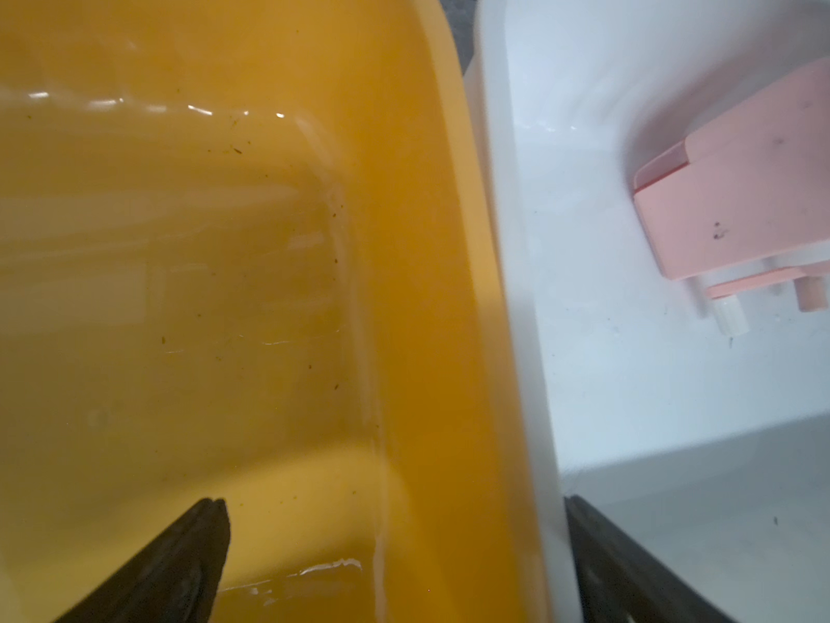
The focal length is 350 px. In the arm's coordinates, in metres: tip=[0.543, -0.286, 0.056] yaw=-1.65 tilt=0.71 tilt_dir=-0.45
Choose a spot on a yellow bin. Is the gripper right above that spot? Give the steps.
Yellow bin: at (162, 270)
Spot straight below the gripper: (355, 475)
Error right in the picture ≈ -0.072 m
Error up in the picture ≈ 0.070 m
Picture right, in the arm's axes = (cos(yaw), sin(yaw)) = (cos(-1.65), sin(-1.65)) = (-0.079, -0.997)
Picture up, in the arm's axes = (-sin(yaw), cos(yaw)) = (0.997, -0.079)
Move = error right · picture right + error up · picture up = -0.072 · (-0.079, -0.997) + 0.070 · (0.997, -0.079) = (0.075, 0.066) m
Target = tip + move = (0.543, -0.286) + (0.075, 0.066) = (0.618, -0.220) m
Length of the move = √(0.075² + 0.066²) = 0.100 m
Lined up (within 0.02 m)? 0.100 ≥ 0.02, so no
